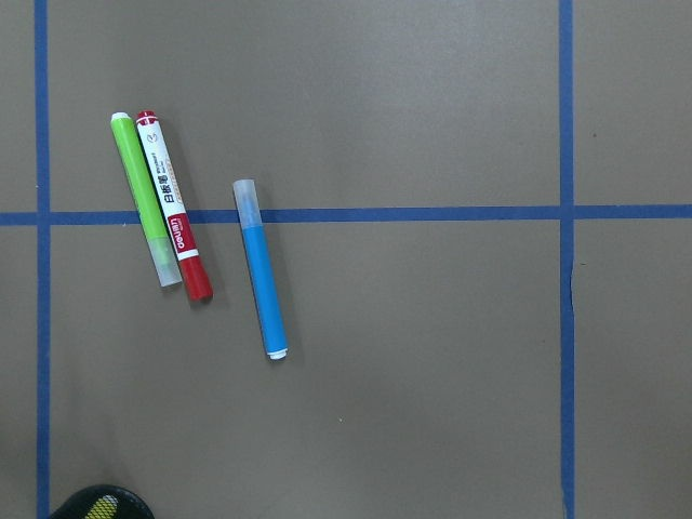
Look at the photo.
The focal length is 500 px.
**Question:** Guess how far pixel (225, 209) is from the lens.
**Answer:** 37.8 centimeters or so.

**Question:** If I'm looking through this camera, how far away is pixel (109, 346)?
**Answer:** Depth: 37.8 centimeters.

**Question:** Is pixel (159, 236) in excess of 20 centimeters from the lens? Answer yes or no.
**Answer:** Yes

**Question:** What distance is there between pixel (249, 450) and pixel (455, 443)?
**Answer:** ~15.4 centimeters

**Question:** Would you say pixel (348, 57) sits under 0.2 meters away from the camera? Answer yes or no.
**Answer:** No

